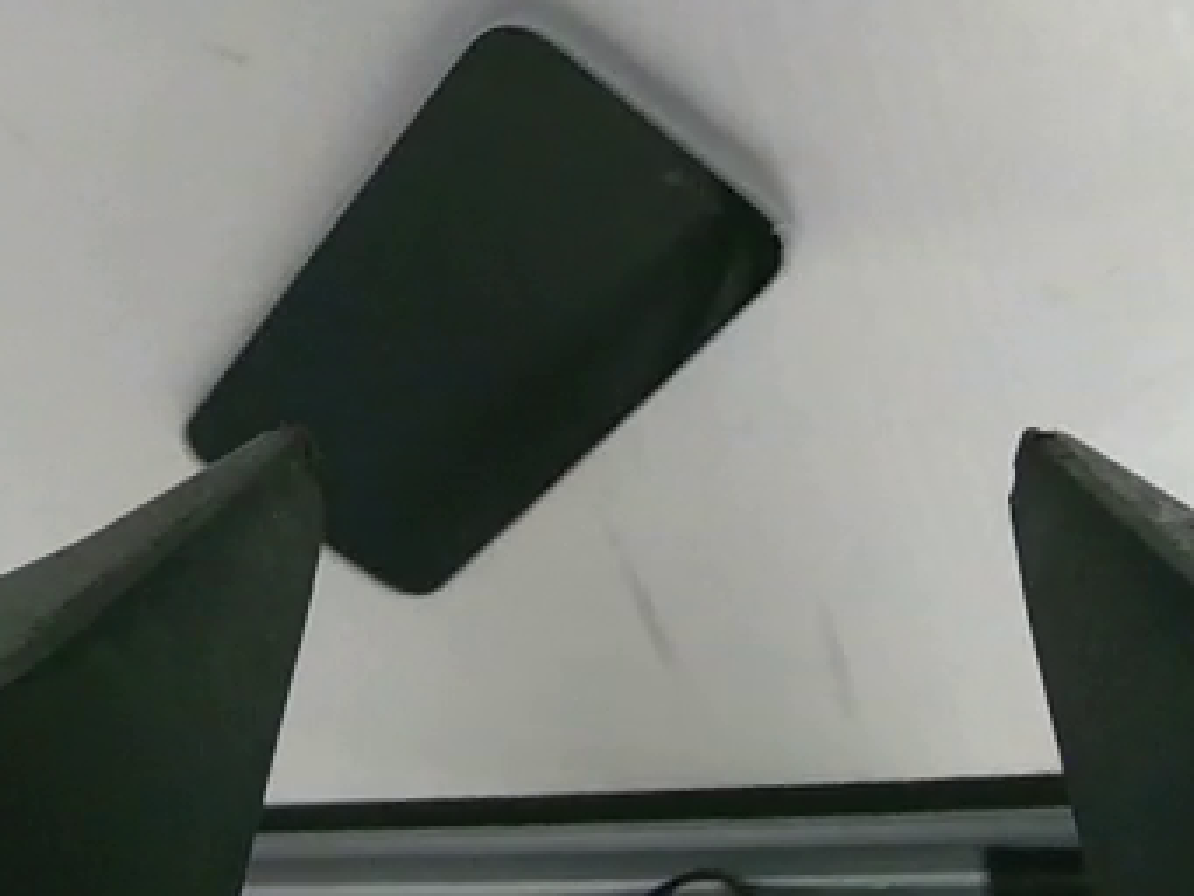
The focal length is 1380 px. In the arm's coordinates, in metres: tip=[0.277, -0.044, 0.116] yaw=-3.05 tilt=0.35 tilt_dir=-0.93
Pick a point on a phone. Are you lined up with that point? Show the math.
Phone: at (537, 253)
Going straight down, the gripper lands at: (789, 53)
Error right in the picture ~ -0.047 m
Error up in the picture ~ -0.043 m
Picture right, in the arm's axes = (cos(yaw), sin(yaw)) = (cos(-3.05), sin(-3.05)) = (-0.996, -0.091)
Picture up, in the arm's axes = (-sin(yaw), cos(yaw)) = (0.091, -0.996)
Move = error right * picture right + error up * picture up = -0.047 * (-0.996, -0.091) + (-0.043) * (0.091, -0.996) = (0.043, 0.047) m
Target = tip + move = (0.277, -0.044) + (0.043, 0.047) = (0.320, 0.003) m
Distance to move = sqrt(0.043**2 + 0.047**2) = 0.064 m
Lined up (within 0.02 m)? 0.064 >= 0.02, so no
